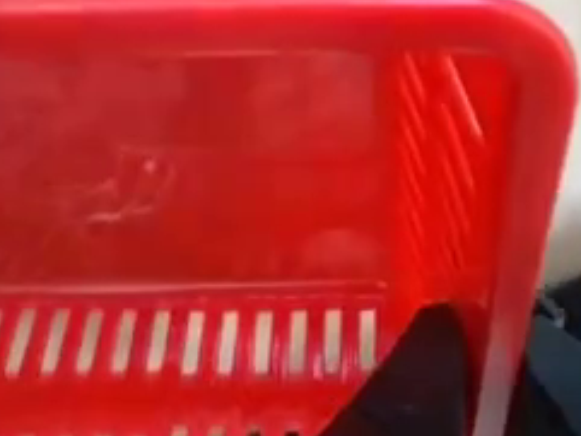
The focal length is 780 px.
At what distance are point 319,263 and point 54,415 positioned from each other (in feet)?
0.195

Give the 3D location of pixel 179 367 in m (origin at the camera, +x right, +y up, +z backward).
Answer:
(-0.022, -0.030, -0.164)

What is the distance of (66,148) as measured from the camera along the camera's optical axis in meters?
0.149

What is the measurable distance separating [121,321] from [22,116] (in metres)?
0.049

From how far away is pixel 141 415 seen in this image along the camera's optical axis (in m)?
0.158

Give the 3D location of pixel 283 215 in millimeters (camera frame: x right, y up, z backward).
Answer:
(-1, 1, -158)

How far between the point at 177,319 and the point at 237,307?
13 mm

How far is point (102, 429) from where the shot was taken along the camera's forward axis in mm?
157

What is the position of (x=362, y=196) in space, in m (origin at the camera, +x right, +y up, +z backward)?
(0.015, 0.004, -0.153)

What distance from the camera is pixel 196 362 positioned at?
0.164 meters

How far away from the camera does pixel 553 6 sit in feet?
0.440

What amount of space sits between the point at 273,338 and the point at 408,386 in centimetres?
8.9

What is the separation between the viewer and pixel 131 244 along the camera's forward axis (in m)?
0.166

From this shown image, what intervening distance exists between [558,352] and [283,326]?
0.088 m

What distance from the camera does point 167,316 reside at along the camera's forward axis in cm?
17.1

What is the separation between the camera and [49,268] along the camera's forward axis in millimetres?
172

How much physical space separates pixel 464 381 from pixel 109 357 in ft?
0.335

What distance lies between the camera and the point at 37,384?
164 millimetres
